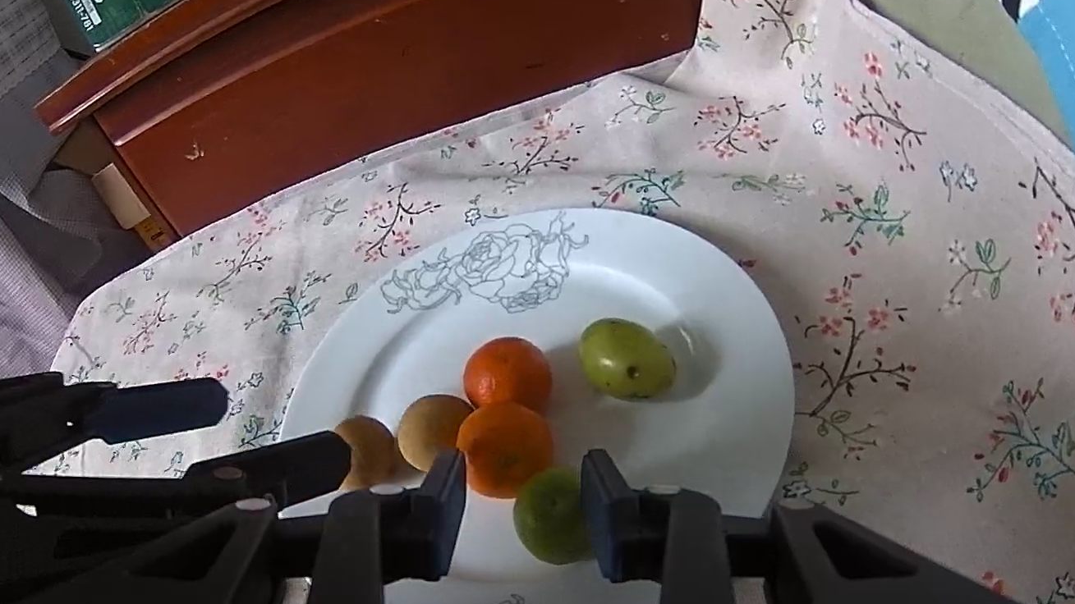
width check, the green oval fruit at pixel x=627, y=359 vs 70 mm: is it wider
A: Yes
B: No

B: No

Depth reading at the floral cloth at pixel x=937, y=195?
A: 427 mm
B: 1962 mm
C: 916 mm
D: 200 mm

D: 200 mm

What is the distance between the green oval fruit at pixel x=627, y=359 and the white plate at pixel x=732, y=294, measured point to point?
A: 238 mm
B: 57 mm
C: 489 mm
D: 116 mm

B: 57 mm

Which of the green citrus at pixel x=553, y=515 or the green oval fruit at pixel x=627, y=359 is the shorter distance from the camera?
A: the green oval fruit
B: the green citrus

B: the green citrus

